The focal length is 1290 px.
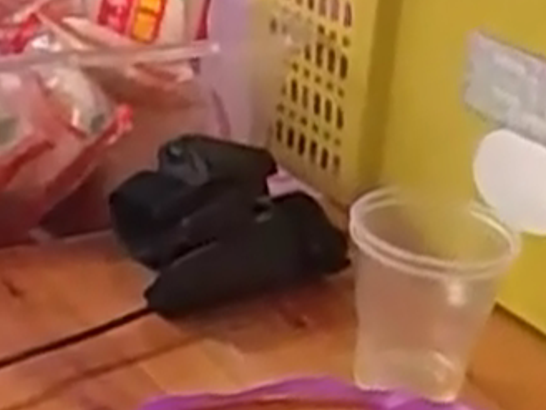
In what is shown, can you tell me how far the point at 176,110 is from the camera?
0.730 meters

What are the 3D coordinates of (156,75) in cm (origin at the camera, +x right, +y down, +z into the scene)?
(-6.2, -6.9, 68.0)

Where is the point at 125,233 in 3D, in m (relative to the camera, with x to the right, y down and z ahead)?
(-0.073, 0.014, 0.630)

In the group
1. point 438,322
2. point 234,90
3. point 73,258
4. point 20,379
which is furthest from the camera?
point 234,90

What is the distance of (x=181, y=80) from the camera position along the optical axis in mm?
690

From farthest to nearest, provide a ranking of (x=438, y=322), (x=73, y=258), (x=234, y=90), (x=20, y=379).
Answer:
1. (x=234, y=90)
2. (x=73, y=258)
3. (x=438, y=322)
4. (x=20, y=379)

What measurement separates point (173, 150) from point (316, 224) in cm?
8.2

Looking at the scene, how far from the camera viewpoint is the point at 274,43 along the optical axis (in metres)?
0.717

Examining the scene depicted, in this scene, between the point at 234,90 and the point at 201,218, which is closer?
the point at 201,218

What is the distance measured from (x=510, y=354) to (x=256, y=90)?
0.250 m

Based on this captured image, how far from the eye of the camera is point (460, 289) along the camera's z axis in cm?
55.6

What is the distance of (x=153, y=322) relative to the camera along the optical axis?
22.03 inches

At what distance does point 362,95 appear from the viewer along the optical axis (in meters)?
0.708

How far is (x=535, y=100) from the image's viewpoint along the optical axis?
0.591 metres

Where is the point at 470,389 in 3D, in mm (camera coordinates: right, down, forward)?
(85, 80, 559)

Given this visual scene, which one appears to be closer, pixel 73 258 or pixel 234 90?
pixel 73 258

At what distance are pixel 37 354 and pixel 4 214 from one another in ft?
0.476

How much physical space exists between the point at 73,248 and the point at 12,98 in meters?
0.088

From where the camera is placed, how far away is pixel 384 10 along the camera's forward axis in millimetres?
672

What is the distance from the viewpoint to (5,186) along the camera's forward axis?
64.2cm

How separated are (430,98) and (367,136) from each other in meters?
0.041

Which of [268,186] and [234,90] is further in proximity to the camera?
[234,90]

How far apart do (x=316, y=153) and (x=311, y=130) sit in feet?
0.044
